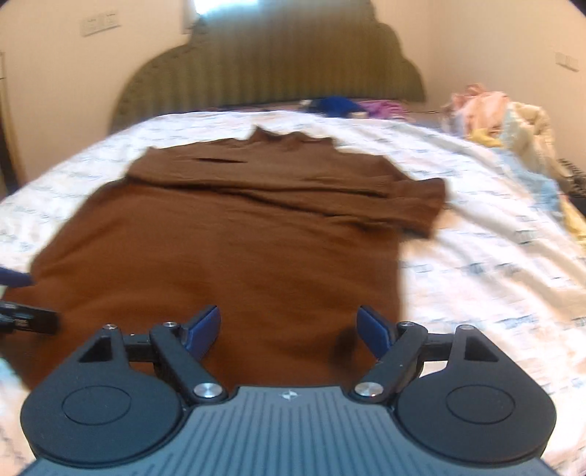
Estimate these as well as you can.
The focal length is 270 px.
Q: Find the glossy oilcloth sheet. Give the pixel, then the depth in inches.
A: I can't tell, because I don't see any glossy oilcloth sheet.
Q: Can you tell how far the spot at pixel 225,219 is from the camera? Answer in a sentence.
A: The range from the camera to the spot at pixel 225,219 is 11.0 inches.
Q: At what distance from the camera does the green padded headboard at pixel 271,66 appear? Answer in a sentence.
A: The estimated depth of the green padded headboard at pixel 271,66 from the camera is 43.6 inches.
Q: What is the distance between the camera and the spot at pixel 114,159? Answer in a sentence.
A: The spot at pixel 114,159 has a depth from the camera of 17.8 inches.
